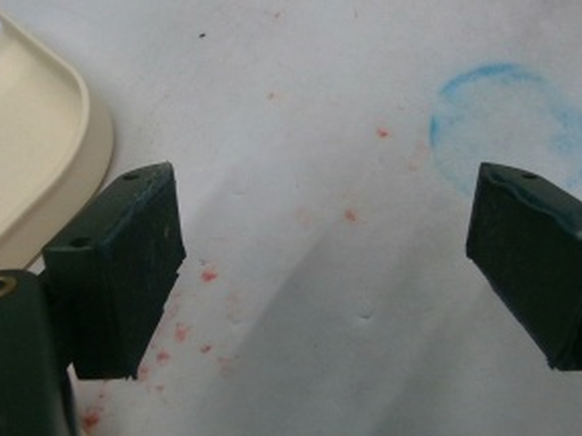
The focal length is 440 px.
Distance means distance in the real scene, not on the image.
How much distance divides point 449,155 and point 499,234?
1.88 inches

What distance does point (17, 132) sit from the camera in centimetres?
16.9

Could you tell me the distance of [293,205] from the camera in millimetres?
133

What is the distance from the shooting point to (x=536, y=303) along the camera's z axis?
0.079 m

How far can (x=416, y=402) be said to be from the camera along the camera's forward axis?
0.347 ft

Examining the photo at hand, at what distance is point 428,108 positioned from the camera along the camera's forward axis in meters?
0.136

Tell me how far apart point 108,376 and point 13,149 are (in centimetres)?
12.8

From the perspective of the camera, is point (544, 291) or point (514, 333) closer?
point (544, 291)

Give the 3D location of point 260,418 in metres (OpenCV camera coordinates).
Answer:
(-0.008, 0.052, 0.112)

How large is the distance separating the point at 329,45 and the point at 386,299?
9.1 cm

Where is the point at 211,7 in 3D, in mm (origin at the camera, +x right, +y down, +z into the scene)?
(-31, -84, 175)

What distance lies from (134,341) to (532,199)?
7.6 cm

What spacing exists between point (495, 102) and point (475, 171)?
0.081ft

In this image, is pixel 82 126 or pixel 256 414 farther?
pixel 82 126

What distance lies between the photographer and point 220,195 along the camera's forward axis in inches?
5.52

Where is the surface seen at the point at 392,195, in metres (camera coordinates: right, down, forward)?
(0.030, -0.006, 0.127)

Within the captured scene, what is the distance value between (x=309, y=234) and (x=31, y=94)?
0.130 metres

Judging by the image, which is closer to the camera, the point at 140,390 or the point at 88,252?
the point at 88,252

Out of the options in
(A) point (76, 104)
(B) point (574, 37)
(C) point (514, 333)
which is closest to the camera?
(C) point (514, 333)

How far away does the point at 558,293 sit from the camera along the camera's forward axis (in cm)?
7.4

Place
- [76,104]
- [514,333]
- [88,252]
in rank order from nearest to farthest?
[88,252] < [514,333] < [76,104]

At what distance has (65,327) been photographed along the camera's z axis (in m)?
0.072

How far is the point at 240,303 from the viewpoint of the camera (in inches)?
4.93
